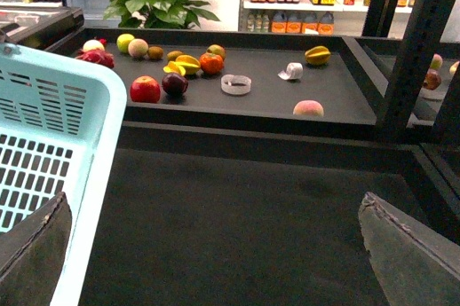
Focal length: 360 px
The horizontal offset in the image from the tool tip to the basket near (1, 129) is 24.5 cm to the left.
The camera depth at the basket is 47.0 cm.
